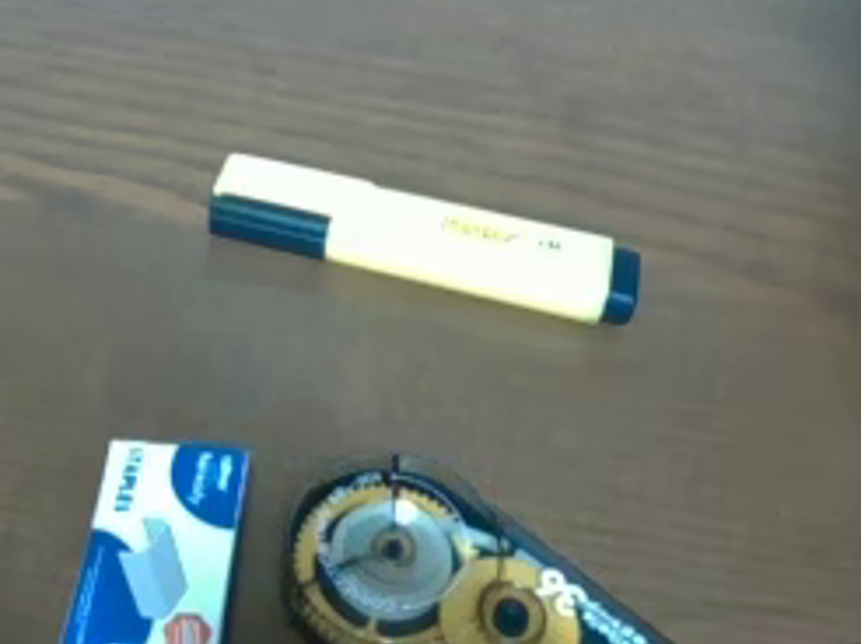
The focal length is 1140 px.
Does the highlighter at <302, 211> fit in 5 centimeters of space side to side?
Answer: yes
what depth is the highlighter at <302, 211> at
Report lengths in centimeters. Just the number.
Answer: 30.8
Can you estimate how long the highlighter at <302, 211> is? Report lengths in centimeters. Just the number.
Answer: 11.7
